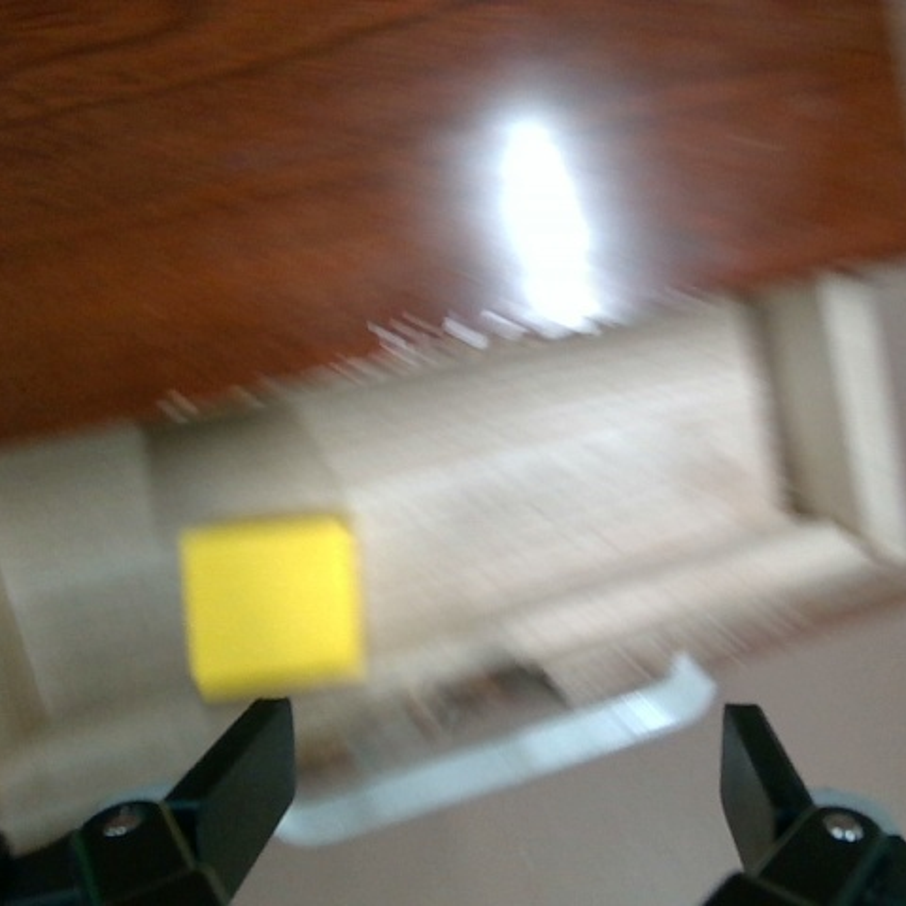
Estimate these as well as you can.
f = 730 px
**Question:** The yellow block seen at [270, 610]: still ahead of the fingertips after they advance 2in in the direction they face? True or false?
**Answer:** true

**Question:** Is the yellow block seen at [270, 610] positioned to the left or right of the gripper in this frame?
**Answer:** left

